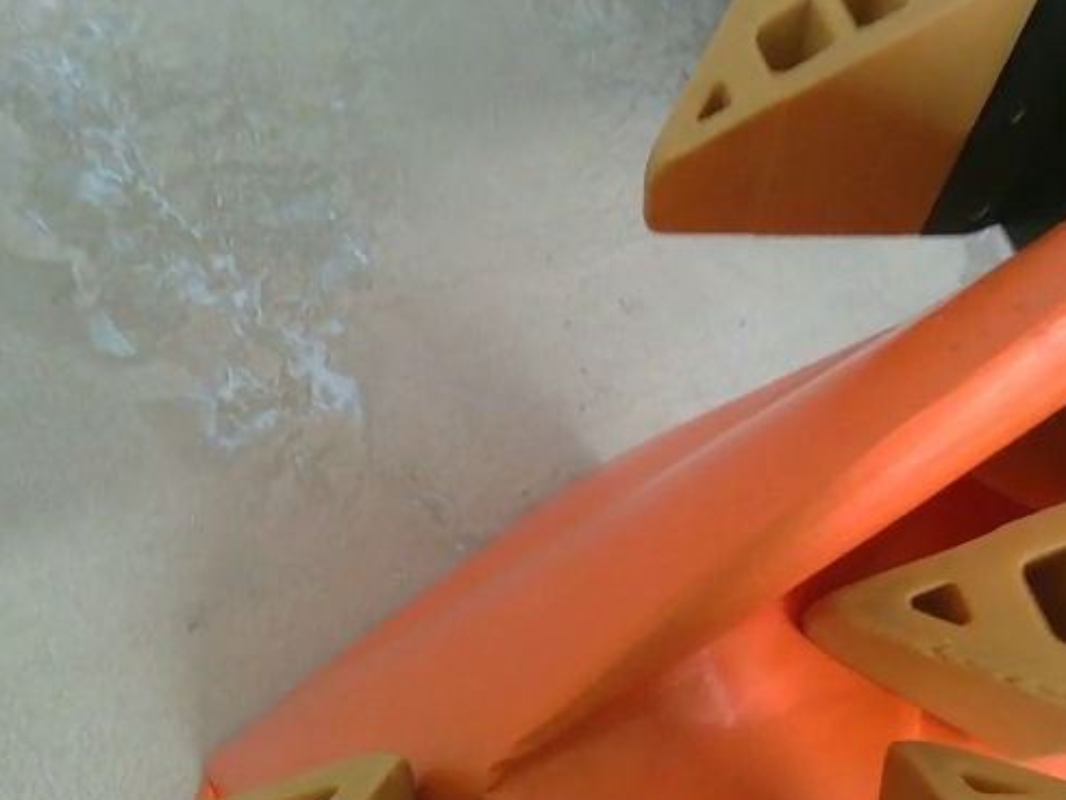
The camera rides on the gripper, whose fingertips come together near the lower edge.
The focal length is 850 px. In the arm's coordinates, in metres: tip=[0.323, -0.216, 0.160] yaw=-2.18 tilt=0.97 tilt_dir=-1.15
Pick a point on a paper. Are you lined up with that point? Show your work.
Paper: at (666, 785)
Where the gripper would land if lowered vertically: (642, 784)
Error right in the image ≈ 0.000 m
Error up in the image ≈ 0.000 m
Image right, in the arm's axes = (cos(yaw), sin(yaw)) = (cos(-2.18), sin(-2.18)) = (-0.572, -0.820)
Image up, in the arm's axes = (-sin(yaw), cos(yaw)) = (0.820, -0.572)
Move = error right * image right + error up * image up = 0.000 * (-0.572, -0.820) + 0.000 * (0.820, -0.572) = (0.000, 0.000) m
New position = tip + move = (0.323, -0.216) + (0.000, 0.000) = (0.323, -0.216) m
Distance to move = sqrt(0.000^2 + 0.000^2) = 0.000 m
Lined up (within 0.02 m)? 0.000 < 0.02, so yes
